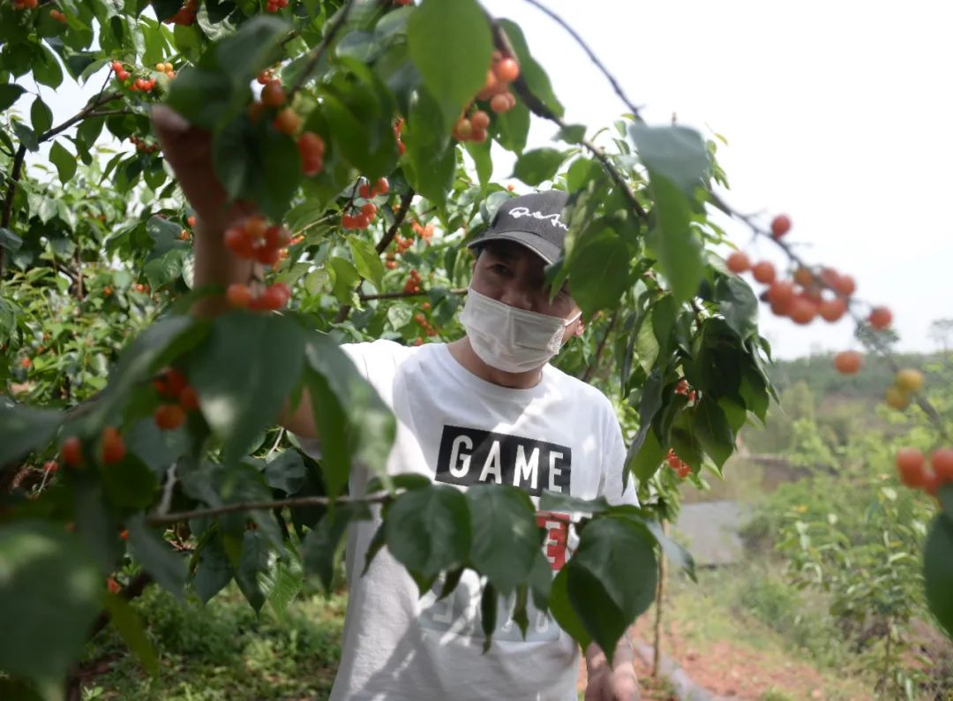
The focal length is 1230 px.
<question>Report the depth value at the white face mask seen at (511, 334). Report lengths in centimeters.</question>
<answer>About 173.1 cm.</answer>
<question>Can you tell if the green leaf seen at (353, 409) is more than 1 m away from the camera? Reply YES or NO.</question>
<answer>NO.</answer>
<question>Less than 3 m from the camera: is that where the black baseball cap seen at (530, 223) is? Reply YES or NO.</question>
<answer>YES.</answer>
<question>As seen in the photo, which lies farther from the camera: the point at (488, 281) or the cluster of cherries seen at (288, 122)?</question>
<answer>The point at (488, 281).</answer>
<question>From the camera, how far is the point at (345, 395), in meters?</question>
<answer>About 0.802 m.</answer>
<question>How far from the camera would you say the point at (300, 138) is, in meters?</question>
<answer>About 0.935 m.</answer>
